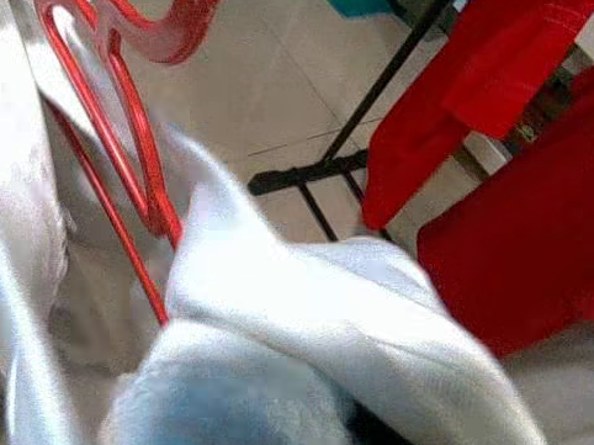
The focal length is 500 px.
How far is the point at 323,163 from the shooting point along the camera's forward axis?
113.0 cm

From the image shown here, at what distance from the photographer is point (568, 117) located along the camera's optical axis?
2.548 ft

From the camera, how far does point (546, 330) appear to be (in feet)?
2.258

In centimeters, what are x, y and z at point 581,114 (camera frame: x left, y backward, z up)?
(-42.4, -75.7, 16.3)

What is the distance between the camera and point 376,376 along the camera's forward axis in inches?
3.05

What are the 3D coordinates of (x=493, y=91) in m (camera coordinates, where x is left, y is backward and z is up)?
(-0.244, -0.623, 0.163)

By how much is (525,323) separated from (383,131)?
16.09 inches

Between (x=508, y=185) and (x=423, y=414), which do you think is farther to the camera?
(x=508, y=185)

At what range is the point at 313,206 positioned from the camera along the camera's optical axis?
111.5cm

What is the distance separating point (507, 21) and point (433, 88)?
6.46 inches

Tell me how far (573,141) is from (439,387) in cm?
78.3

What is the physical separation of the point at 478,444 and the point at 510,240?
780 mm

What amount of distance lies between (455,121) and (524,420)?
678 mm

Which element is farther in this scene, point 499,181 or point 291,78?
point 291,78

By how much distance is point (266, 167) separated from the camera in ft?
3.675

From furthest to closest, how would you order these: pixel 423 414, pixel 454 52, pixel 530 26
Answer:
1. pixel 454 52
2. pixel 530 26
3. pixel 423 414

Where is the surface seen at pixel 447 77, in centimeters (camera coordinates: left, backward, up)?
(-23.1, -76.8, 22.4)

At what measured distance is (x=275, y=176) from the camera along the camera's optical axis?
1078 mm

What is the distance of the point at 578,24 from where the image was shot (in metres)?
0.559

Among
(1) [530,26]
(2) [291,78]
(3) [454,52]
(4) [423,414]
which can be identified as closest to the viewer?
(4) [423,414]

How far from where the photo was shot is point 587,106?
749mm

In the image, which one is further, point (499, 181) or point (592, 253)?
point (499, 181)

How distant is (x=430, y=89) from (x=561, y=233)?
292 mm
